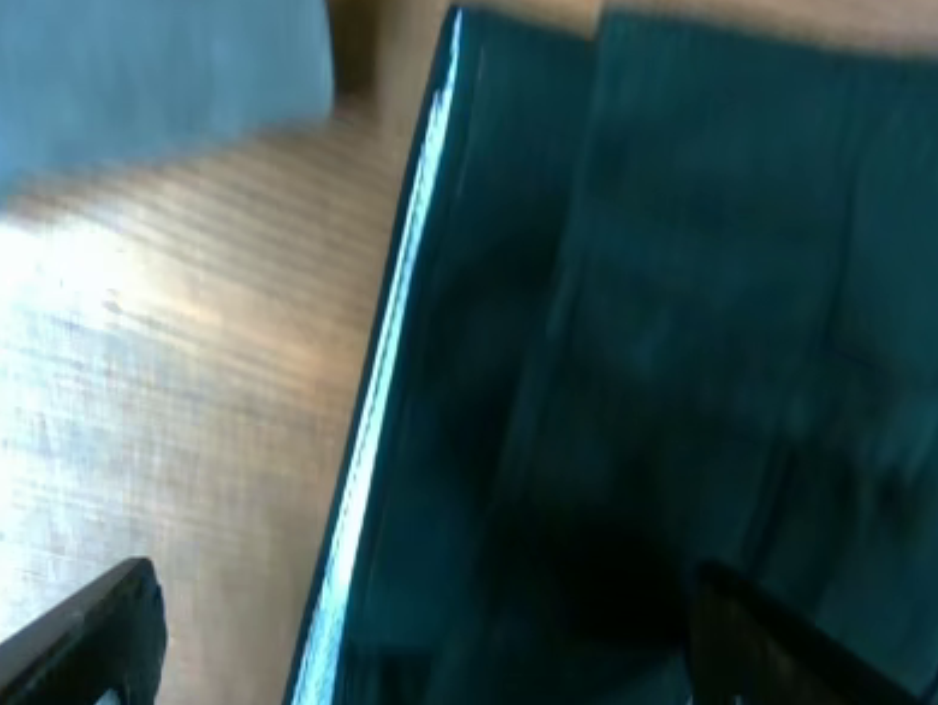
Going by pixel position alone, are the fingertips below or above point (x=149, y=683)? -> above
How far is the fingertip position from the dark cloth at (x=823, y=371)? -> ~9.9cm
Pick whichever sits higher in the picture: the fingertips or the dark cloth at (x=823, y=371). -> the dark cloth at (x=823, y=371)
